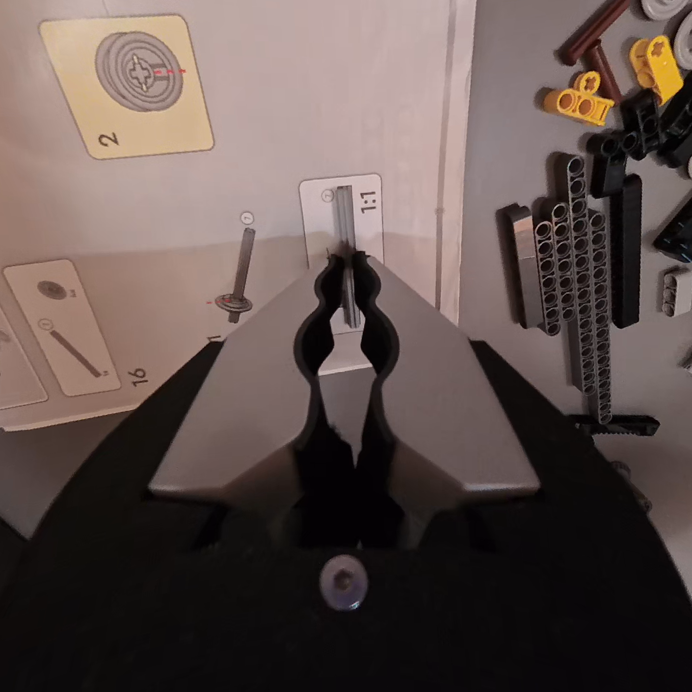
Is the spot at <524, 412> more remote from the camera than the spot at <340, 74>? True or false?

false

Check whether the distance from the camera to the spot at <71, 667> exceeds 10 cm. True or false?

false

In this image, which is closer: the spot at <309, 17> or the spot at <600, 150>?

the spot at <309, 17>

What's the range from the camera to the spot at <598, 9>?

11.8 cm

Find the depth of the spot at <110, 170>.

11.8 cm

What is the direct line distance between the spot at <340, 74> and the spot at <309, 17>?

1.6 cm

